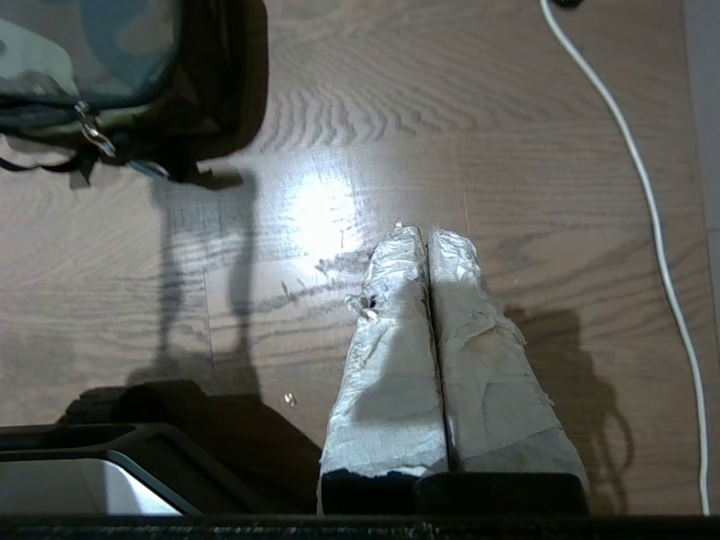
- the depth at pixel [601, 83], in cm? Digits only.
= 55.3
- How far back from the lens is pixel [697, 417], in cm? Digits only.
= 54.5
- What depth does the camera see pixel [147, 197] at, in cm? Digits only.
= 61.5
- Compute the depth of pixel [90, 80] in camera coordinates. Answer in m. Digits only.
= 0.447
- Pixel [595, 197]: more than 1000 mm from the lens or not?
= No.
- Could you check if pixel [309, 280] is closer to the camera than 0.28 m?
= No.
